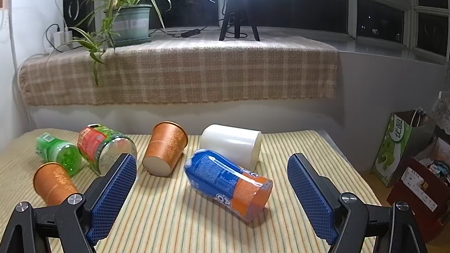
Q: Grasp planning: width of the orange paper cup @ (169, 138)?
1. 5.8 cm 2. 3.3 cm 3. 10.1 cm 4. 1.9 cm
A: 1.
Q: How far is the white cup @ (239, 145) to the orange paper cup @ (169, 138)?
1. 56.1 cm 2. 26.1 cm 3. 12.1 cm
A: 3.
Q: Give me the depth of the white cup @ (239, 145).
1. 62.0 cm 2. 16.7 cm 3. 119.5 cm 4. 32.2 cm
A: 4.
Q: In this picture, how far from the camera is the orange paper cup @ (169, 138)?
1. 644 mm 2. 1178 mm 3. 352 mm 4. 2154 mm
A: 3.
